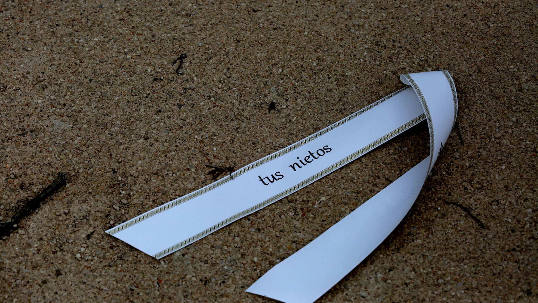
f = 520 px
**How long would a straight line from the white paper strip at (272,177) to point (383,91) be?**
A string stretched from the white paper strip at (272,177) to point (383,91) would measure 0.167 m.

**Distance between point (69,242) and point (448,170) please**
The vector from point (69,242) to point (448,170) has a length of 0.378 m.

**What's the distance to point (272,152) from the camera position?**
Point (272,152) appears at a camera distance of 0.536 m.

